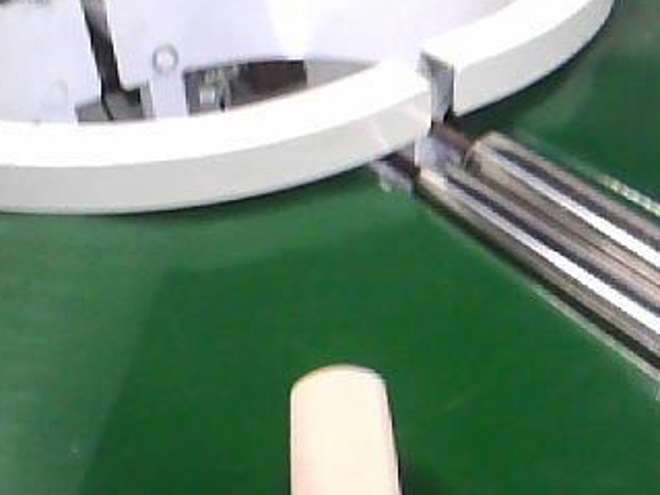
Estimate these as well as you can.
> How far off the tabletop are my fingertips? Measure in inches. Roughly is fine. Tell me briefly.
The tool tip's height over the tabletop is 9 in.
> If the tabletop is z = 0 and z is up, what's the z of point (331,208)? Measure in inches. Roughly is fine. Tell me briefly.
Measured up from the tabletop, point (331,208) is at 0 in.
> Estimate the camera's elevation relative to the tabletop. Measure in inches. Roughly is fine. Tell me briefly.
The camera is 13 in above the tabletop.
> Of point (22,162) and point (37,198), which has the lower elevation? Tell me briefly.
The one that's lower is point (37,198).
